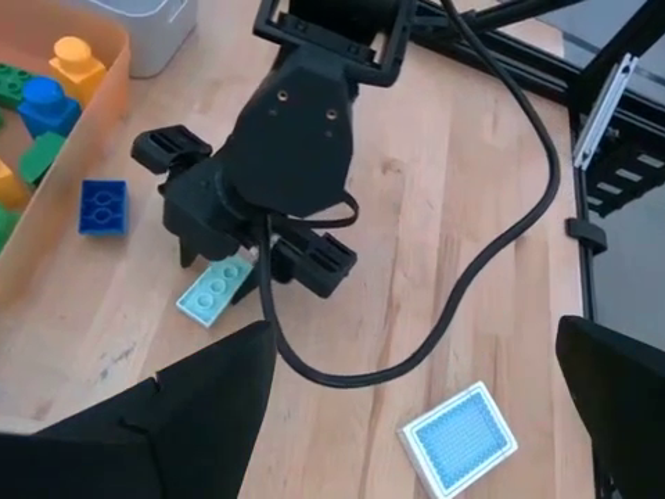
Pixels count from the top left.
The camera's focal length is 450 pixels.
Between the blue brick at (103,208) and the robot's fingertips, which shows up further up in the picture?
The blue brick at (103,208) is further up in the picture.
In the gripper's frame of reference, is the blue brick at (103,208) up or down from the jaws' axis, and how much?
Move 3.2 cm down.
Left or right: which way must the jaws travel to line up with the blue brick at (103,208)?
Confirmed: left.
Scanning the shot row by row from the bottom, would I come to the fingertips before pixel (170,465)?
No.
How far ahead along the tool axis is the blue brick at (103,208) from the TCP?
25.2 cm along the approach axis.
